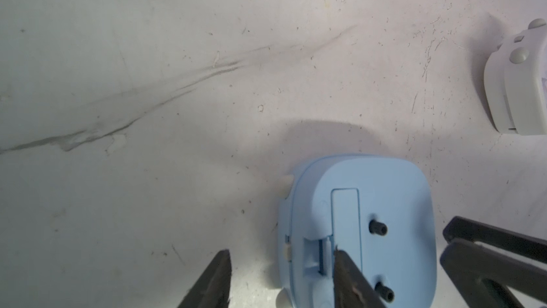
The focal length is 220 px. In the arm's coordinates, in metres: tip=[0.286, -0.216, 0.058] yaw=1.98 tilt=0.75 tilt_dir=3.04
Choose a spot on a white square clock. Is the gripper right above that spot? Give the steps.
White square clock: pixel (525, 81)
Spot straight below the gripper: (257, 241)
Gap right in the image ≈ 0.237 m
Gap up in the image ≈ 0.114 m
Image right, in the arm's axes = (cos(yaw), sin(yaw)) = (cos(1.98), sin(1.98)) = (-0.398, 0.917)
Image up, in the arm's axes = (-sin(yaw), cos(yaw)) = (-0.917, -0.398)
Move = gap right · image right + gap up · image up = 0.237 · (-0.398, 0.917) + 0.114 · (-0.917, -0.398) = (-0.199, 0.172) m
Target = tip + move = (0.286, -0.216) + (-0.199, 0.172) = (0.087, -0.044) m
Distance to move = √((-0.199)² + 0.172²) = 0.263 m
Lined up (within 0.02 m)? 0.263 ≥ 0.02, so no
